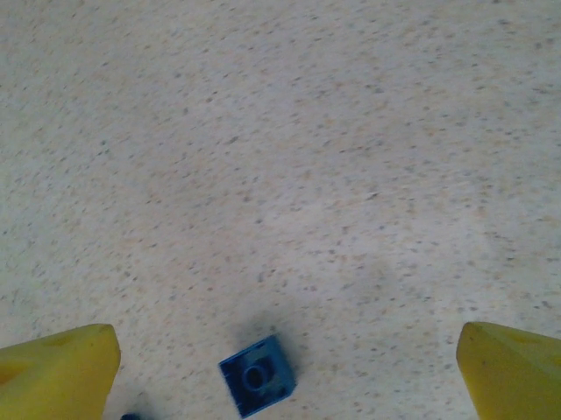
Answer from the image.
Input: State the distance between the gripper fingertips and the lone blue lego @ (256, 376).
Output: about 114 mm
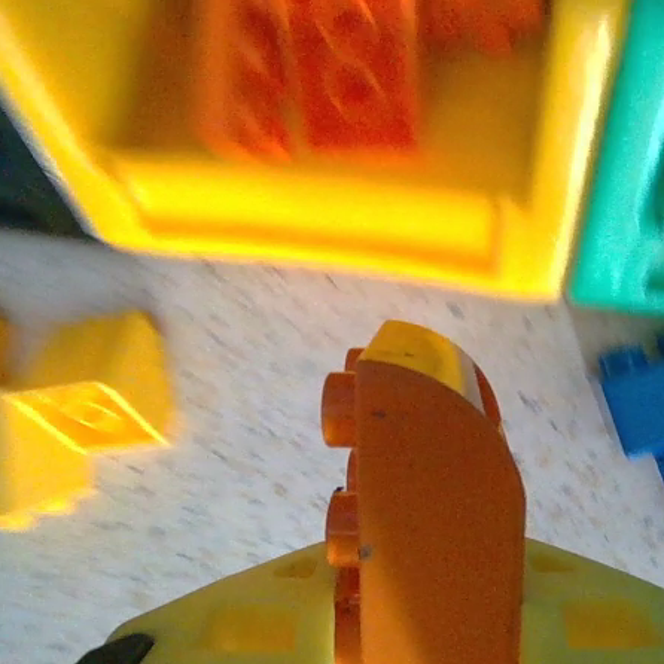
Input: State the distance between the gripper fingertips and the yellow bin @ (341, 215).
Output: about 79 mm
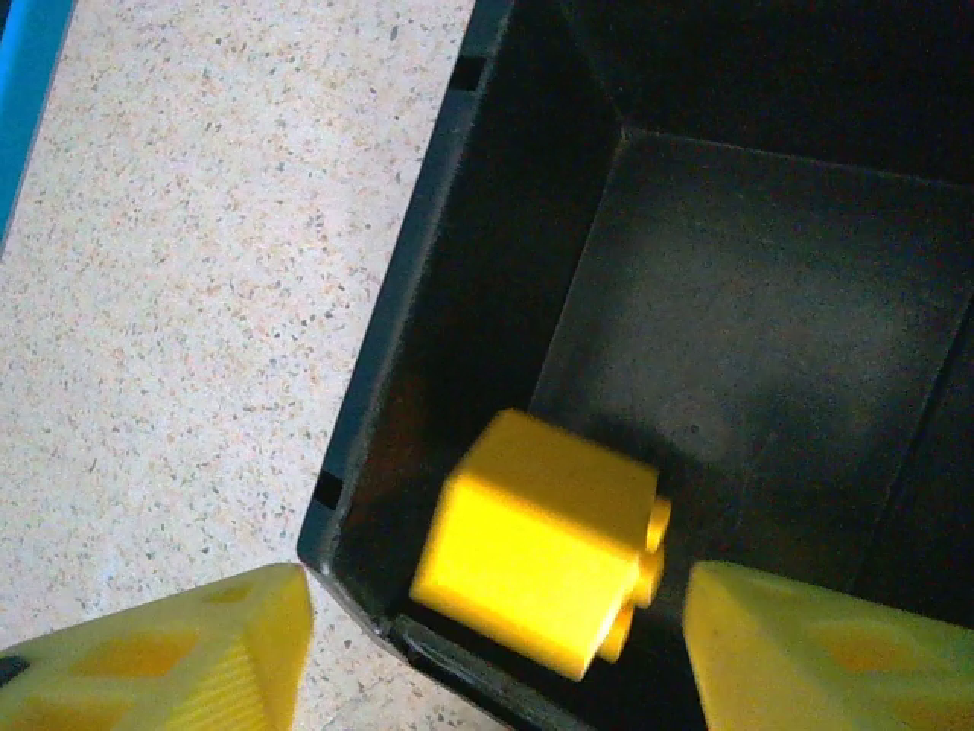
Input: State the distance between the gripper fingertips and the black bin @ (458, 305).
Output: about 64 mm
